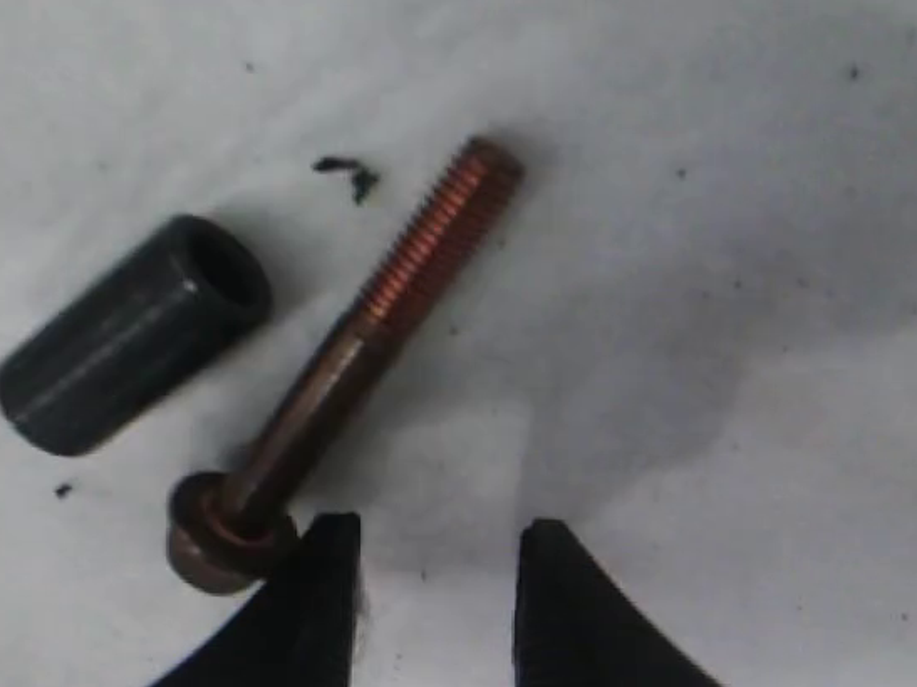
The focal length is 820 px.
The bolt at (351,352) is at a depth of 110 millimeters.
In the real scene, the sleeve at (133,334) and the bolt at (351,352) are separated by 28 millimeters, point to point.
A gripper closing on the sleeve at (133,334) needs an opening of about 16 millimeters.
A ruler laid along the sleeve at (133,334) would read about 38 millimeters.
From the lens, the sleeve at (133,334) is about 103 millimeters away.
